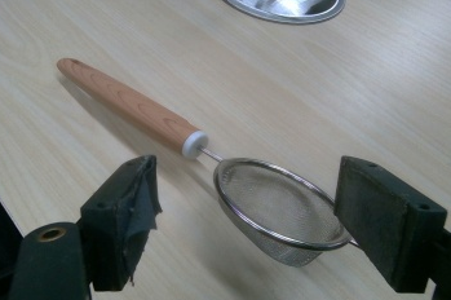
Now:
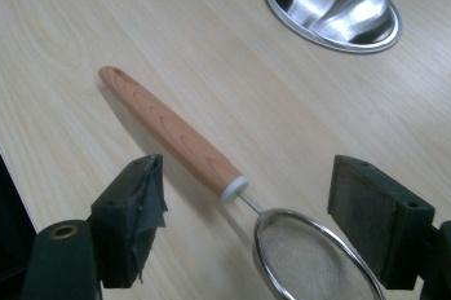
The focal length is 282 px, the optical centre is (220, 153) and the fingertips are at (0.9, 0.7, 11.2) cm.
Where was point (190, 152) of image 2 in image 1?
[148, 116]
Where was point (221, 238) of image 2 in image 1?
[191, 196]
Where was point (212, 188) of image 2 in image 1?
[172, 145]
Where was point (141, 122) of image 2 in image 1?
[100, 100]
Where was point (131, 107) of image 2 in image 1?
[90, 89]
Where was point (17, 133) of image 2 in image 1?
out of view
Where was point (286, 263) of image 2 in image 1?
[254, 207]
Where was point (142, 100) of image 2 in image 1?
[99, 80]
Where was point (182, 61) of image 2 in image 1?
[139, 49]
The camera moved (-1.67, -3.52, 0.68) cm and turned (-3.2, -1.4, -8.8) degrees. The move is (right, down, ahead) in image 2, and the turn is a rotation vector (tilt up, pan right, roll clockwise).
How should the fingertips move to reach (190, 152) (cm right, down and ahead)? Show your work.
Match in image 1: (148, 116)
Lens distortion: small
With the camera's turn undone = (148, 116) rotated by (3.2, 1.4, 8.8) degrees = (162, 90)
Disparity in y = 90 - 152 = -62 px
Pixels from centre = 90 - 153 = -63 px
Depth = (focal length · move down - pixels from centre · move ahead) / disparity = (282 · (-3.52) - (-63) · 0.68) / (-62) = (-992.64 - (-42.84)) / (-62) = -949.8 / (-62) = 15.3 cm
Right of the camera = (x - centre x) · depth / focal length = (190 - 220) · 15.3 / 282 = -1.6 cm
Down from the camera = (y - centre y) · depth / focal length = (152 - 153) · 15.3 / 282 = -0.1 cm
Offset = (right, down, depth) - fingertips = (-1.6, -0.1, 15.3) - (0.9, 0.7, 11.2) = (-2.5, -0.8, 4.1) cm
Is that point where the fingertips would close? no
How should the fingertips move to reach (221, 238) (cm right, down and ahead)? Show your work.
Match in image 1: (191, 196)
Lens distortion: small
With the camera's turn undone = (191, 196) rotated by (3.2, 1.4, 8.8) degrees = (193, 176)
Disparity in y = 176 - 238 = -62 px
Pixels from centre = 176 - 153 = 23 px
Depth = (focal length · move down - pixels from centre · move ahead) / disparity = (282 · (-3.52) - 23 · 0.68) / (-62) = (-992.64 - 15.64) / (-62) = -1008.28 / (-62) = 16.3 cm
Right of the camera = (x - centre x) · depth / focal length = (221 - 220) · 16.3 / 282 = 0.1 cm
Down from the camera = (y - centre y) · depth / focal length = (238 - 153) · 16.3 / 282 = 4.9 cm
Offset = (right, down, depth) - fingertips = (0.1, 4.9, 16.3) - (0.9, 0.7, 11.2) = (-0.8, 4.2, 5.1) cm
Is that point where the fingertips would close? no
